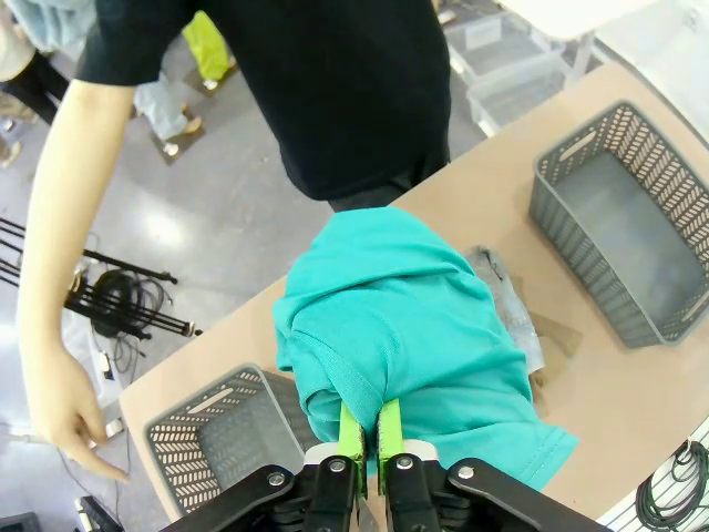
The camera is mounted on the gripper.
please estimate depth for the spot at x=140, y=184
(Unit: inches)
79.8in

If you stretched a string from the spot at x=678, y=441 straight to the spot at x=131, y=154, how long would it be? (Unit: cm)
269.8cm

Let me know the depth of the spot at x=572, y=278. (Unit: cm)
53.2cm

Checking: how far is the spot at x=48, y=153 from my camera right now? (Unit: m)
0.273m

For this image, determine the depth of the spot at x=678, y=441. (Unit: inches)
16.4in

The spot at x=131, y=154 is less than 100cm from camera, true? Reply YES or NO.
NO

